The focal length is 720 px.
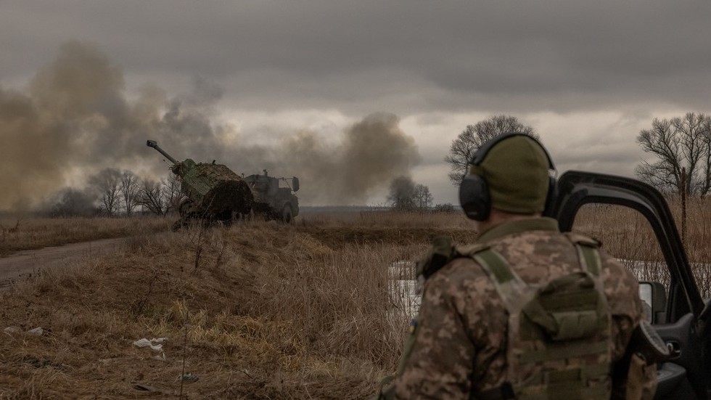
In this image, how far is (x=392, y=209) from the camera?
35500mm

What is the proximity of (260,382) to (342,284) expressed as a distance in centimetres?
435

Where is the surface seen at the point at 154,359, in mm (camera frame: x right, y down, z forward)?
(-2047, 1628, 7312)

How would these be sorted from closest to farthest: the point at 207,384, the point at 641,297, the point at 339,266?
the point at 641,297, the point at 207,384, the point at 339,266

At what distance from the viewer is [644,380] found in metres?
2.21

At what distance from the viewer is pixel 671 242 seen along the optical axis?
3164 mm

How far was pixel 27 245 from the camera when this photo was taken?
18.9 metres

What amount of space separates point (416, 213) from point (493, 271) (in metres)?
31.8

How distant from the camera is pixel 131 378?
6.33 meters

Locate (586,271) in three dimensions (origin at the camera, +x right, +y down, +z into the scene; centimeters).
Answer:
(65, 20, 203)

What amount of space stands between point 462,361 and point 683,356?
1.74 m

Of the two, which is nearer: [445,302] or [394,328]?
[445,302]

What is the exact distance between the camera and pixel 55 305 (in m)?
9.57

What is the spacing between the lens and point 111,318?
30.8 ft

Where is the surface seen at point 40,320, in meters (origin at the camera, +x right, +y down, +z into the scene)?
(-3.71, 1.42, 8.45)

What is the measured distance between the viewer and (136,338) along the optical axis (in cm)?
842

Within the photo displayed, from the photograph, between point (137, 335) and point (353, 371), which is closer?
point (353, 371)

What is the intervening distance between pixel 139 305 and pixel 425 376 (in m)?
8.97

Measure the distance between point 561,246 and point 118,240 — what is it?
19.9 meters

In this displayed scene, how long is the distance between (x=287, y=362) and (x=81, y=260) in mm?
6637

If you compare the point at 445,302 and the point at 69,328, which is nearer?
the point at 445,302

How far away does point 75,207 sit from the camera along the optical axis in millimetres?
44688

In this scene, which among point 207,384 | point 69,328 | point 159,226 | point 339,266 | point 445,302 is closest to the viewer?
point 445,302
